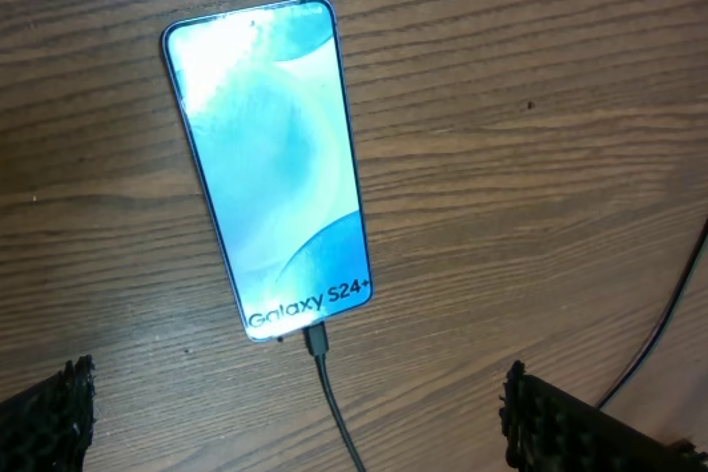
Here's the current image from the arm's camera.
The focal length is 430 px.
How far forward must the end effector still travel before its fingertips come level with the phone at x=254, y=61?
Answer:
approx. 12.9 cm
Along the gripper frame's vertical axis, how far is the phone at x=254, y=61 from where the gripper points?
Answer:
up by 5.9 cm
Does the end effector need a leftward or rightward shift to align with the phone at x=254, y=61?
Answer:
left
